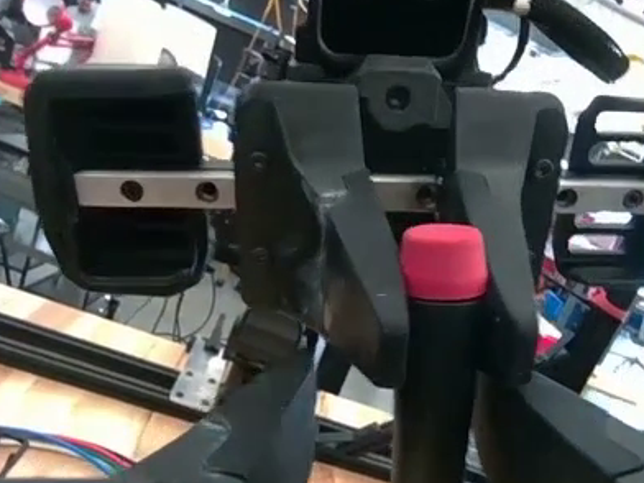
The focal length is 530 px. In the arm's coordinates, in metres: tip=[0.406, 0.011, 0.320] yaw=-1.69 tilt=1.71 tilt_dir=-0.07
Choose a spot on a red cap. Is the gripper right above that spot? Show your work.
Red cap: at (442, 262)
Where the gripper would land: (400, 372)
Offset right in the picture ≈ -0.006 m, after correcting for the viewing angle (in raw pixels, the point is right of the landing spot)
Offset up in the picture ≈ -0.021 m, after correcting for the viewing angle (in raw pixels, the point is above the landing spot)
Picture right, in the arm's axes = (cos(yaw), sin(yaw)) = (cos(-1.69), sin(-1.69)) = (-0.119, -0.993)
Picture up, in the arm's axes = (-sin(yaw), cos(yaw)) = (0.993, -0.119)
Move = offset right · picture right + offset up · picture up = -0.006 · (-0.119, -0.993) + (-0.021) · (0.993, -0.119) = (-0.020, 0.008) m
Target = tip + move = (0.406, 0.011) + (-0.020, 0.008) = (0.386, 0.019) m
Distance to move = √((-0.020)² + 0.008²) = 0.022 m
Lined up (within 0.02 m)? 0.022 ≥ 0.02, so no
